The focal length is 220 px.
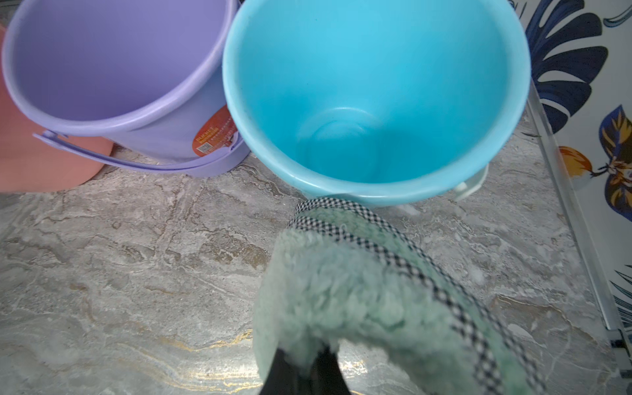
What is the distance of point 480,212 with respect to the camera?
1.006 feet

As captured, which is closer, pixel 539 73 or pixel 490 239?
pixel 490 239

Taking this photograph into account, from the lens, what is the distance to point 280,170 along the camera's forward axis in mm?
138

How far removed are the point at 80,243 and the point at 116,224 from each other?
0.058m

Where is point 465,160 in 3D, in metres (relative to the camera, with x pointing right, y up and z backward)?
(0.095, 0.019, -0.133)

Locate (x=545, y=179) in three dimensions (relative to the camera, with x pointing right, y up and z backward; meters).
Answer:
(0.342, 0.019, -0.316)

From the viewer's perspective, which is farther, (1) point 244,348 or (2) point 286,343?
(1) point 244,348

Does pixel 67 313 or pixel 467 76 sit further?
pixel 67 313

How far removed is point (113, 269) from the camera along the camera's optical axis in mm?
319

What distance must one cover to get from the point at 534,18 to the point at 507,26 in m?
0.390

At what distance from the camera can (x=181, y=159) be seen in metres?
0.265

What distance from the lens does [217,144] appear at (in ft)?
0.856

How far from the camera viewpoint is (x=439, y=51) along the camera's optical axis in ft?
0.660

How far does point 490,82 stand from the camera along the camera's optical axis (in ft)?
0.526

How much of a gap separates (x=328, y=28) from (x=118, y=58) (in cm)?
25.0

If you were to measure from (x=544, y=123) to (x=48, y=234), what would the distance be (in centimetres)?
78.3

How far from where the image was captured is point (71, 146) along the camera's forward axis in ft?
0.625
